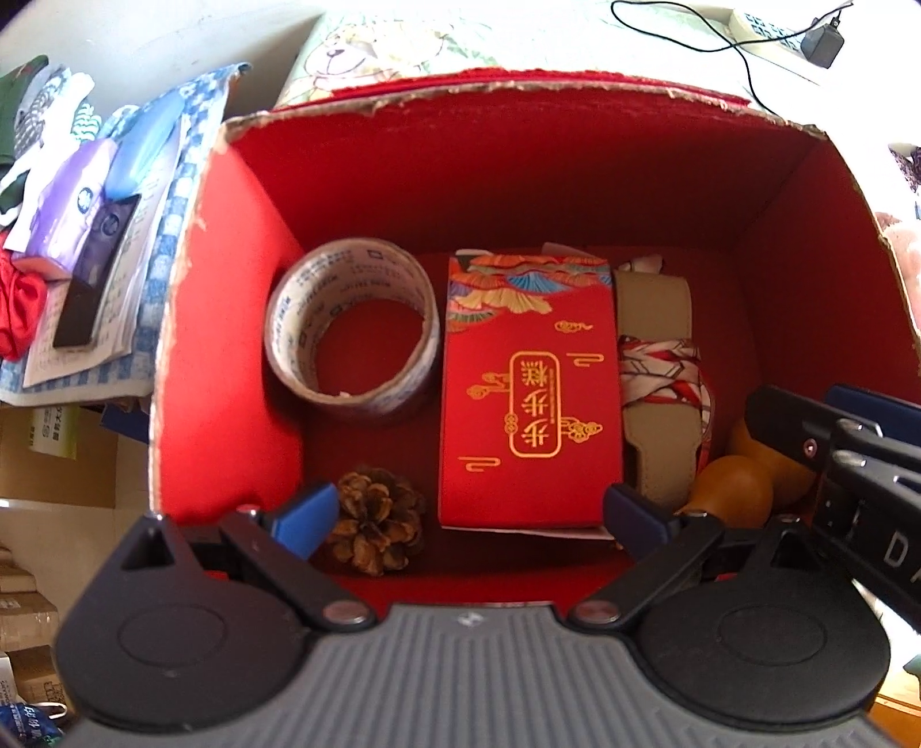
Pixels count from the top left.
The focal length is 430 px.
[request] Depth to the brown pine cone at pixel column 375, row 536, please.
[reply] Estimated at 17.7 centimetres.
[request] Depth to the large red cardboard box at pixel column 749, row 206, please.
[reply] Estimated at 20.5 centimetres.
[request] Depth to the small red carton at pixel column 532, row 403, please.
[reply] Estimated at 18.8 centimetres.
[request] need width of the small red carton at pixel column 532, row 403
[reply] Just about 8.0 centimetres.
